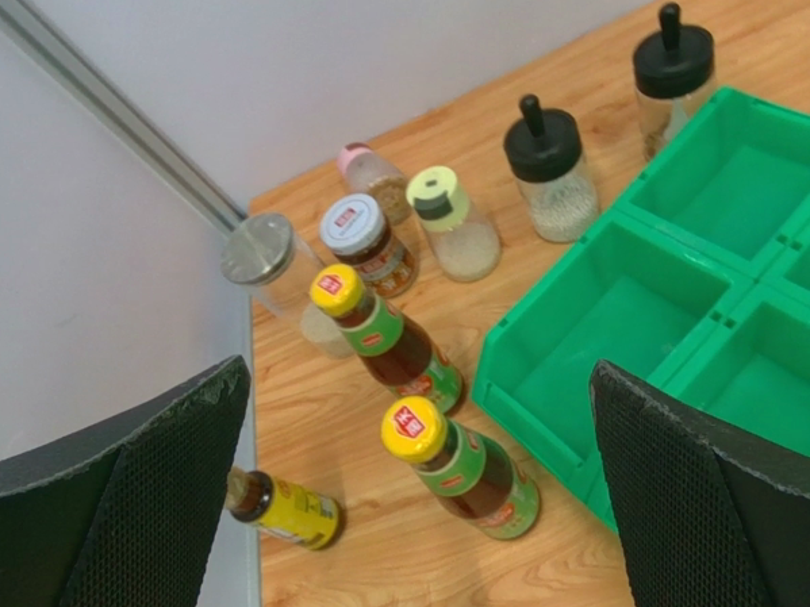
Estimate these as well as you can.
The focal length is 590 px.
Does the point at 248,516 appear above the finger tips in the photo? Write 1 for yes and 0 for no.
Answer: 0
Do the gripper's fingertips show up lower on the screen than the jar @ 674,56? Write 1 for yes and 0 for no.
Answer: 1
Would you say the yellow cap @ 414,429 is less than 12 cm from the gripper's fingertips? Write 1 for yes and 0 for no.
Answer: 0
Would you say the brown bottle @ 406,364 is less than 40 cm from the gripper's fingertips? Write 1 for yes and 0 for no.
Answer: 1
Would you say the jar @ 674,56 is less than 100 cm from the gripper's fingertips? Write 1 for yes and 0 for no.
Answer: 1
